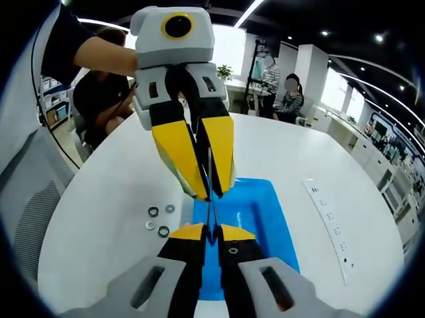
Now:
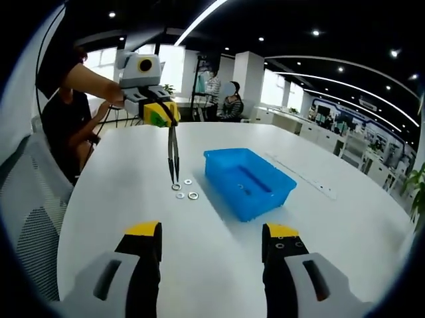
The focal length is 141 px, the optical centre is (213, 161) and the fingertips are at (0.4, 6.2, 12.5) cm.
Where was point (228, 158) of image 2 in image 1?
[246, 189]
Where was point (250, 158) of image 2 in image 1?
[267, 195]
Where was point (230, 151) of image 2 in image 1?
[251, 181]
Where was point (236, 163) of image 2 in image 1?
[251, 197]
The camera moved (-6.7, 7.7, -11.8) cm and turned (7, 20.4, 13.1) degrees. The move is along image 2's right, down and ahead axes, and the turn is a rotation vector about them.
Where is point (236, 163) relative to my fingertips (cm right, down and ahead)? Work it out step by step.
In image 1: (251, 197)
Lens distortion: small
Corrected for the turn = (251, 197) rotated by (-7, -20.4, -13.1) degrees = (210, 210)
Parallax in y = 210 - 163 = 47 px
Pixels from centre = 210 - 161 = 49 px
Depth = (focal length * move down - pixels from centre * move ahead) / parallax = (141 * 7.7 - 49 * (-11.8)) / 47 = (1085.7 - (-578.2)) / 47 = 1663.9 / 47 = 35.4 cm
Right of the camera = (x - centre x) * depth / focal length = (236 - 213) * 35.4 / 141 = 5.8 cm
Down from the camera = (y - centre y) * depth / focal length = (163 - 161) * 35.4 / 141 = 0.5 cm
From the fingertips = (right, down, depth) - fingertips = (5.8, 0.5, 35.4) - (0.4, 6.2, 12.5) = (5.4, -5.7, 22.9) cm
Would closing now pinch that exact spot? no
